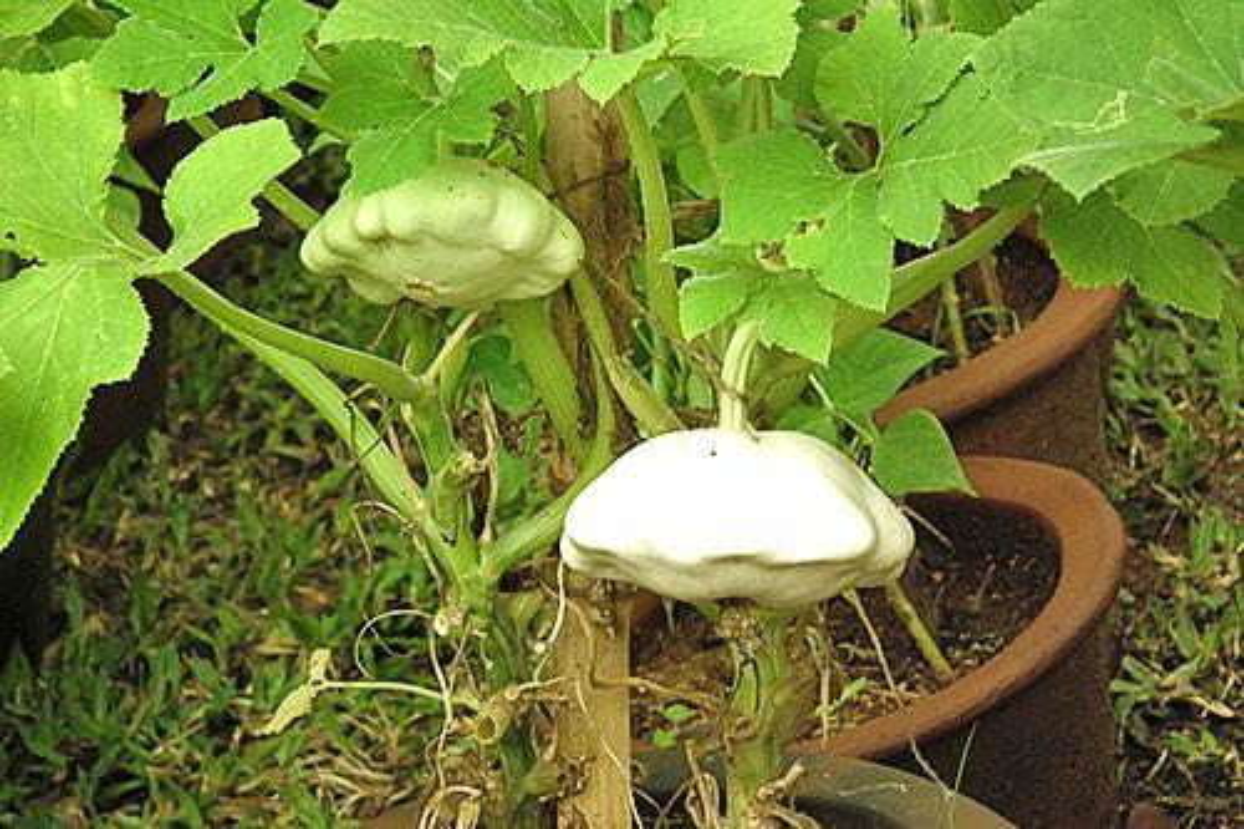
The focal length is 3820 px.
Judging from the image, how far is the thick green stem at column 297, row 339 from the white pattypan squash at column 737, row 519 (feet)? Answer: 0.7 feet
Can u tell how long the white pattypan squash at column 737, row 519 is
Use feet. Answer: 0.4 feet
